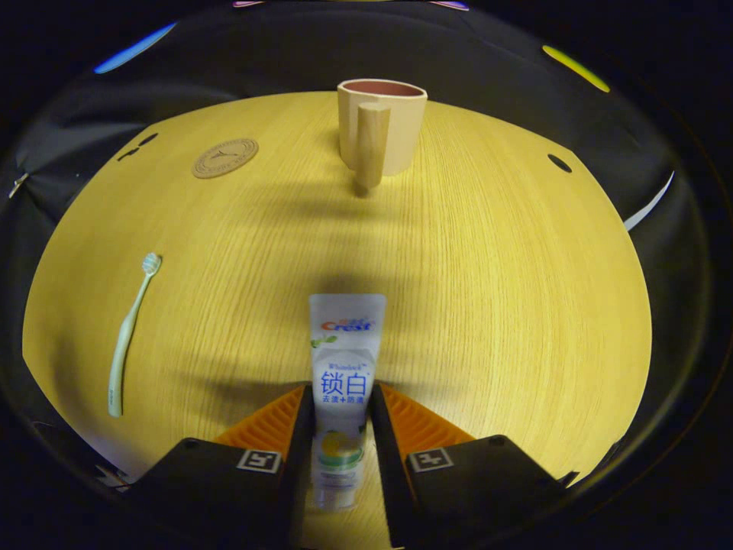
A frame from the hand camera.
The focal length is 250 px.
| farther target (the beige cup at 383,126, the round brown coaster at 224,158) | the round brown coaster |
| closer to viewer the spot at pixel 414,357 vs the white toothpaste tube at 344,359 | the white toothpaste tube at 344,359 |
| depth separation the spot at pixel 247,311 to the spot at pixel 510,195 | 74 mm |
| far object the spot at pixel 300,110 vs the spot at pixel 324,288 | the spot at pixel 300,110 |
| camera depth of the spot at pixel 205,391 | 125 mm |
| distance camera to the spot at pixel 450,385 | 142 mm |
